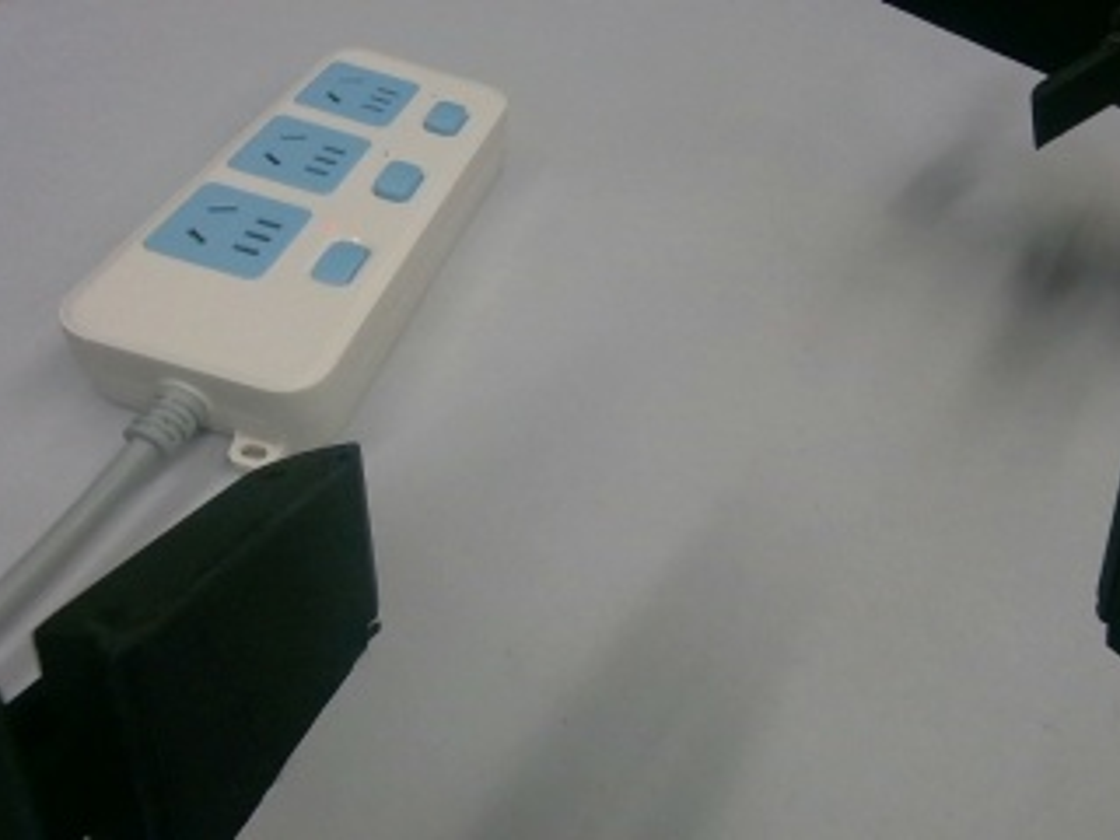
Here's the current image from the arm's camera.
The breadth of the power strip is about seven centimetres.
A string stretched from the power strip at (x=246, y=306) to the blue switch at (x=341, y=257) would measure three centimetres.
